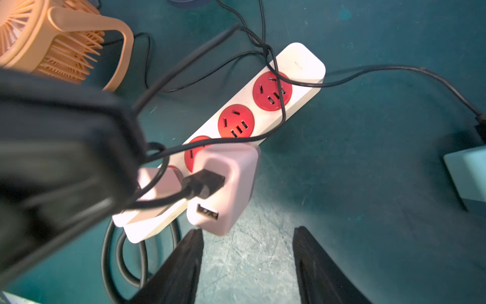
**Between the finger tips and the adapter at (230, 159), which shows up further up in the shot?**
The adapter at (230, 159).

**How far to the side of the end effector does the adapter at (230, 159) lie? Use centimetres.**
1.3 centimeters to the left.

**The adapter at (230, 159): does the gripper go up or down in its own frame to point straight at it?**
Up.

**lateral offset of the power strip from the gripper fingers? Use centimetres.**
4.8 centimeters to the right.

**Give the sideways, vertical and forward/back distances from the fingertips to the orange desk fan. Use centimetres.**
21.1 centimeters to the left, 10.6 centimeters up, 14.8 centimeters forward.

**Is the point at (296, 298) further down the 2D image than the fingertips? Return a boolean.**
True.

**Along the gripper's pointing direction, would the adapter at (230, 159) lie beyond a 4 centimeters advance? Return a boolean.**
False

